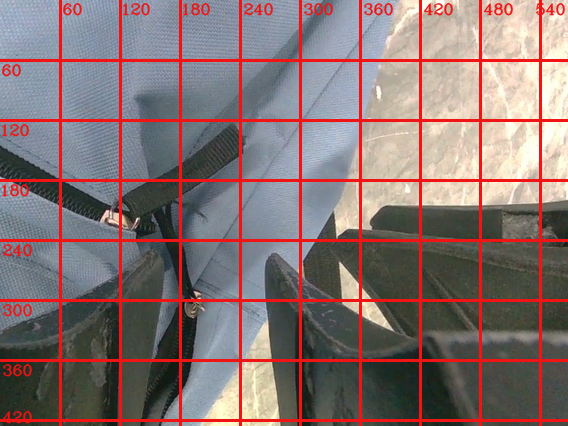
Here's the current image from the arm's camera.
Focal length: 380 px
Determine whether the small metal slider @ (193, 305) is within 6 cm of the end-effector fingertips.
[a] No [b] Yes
b

